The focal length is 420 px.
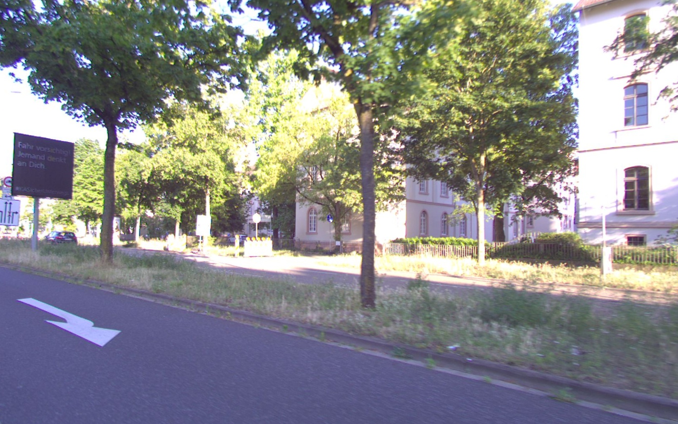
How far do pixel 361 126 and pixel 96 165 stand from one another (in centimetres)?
6161

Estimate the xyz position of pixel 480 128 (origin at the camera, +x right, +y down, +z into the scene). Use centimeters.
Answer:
(598, -340, 1797)

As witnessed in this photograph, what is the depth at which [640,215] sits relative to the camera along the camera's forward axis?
21.5 m

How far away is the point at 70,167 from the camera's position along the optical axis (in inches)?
762

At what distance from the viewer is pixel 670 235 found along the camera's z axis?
1826cm

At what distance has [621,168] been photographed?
872 inches

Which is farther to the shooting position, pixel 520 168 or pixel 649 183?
pixel 649 183

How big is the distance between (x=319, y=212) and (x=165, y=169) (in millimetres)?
13494

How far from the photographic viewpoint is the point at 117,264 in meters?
12.7

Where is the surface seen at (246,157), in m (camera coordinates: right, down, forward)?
(-8.30, -4.74, 36.92)

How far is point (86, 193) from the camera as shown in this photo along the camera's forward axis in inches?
2140

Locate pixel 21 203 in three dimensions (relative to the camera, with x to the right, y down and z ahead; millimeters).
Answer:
(-19611, -491, 24727)

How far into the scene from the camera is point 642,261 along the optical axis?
17944 millimetres

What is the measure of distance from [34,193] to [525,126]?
20.6 metres

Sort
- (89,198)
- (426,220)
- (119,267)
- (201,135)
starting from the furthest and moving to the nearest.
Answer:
(89,198) → (426,220) → (201,135) → (119,267)

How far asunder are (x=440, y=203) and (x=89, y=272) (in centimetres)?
3377

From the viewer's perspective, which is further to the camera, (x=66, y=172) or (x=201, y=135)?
(x=201, y=135)

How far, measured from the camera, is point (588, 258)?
1932 cm

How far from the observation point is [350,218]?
33.8m

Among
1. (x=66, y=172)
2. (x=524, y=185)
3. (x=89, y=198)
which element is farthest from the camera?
(x=89, y=198)

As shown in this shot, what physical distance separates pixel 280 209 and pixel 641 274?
30836 mm

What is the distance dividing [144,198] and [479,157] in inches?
1651

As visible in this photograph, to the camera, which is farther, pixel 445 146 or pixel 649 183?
pixel 649 183
